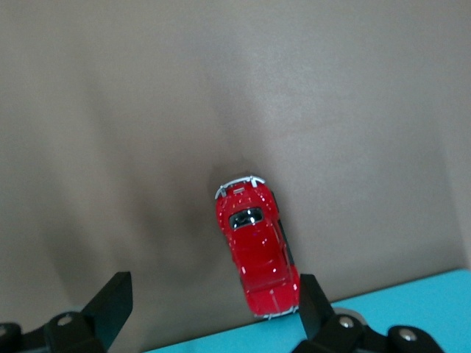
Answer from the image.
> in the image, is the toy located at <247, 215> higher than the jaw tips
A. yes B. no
A
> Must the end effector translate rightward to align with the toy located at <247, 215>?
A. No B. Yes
B
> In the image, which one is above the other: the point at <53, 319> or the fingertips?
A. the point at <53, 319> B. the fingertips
B
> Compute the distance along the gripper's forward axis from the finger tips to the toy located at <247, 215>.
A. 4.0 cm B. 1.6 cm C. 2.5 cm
A
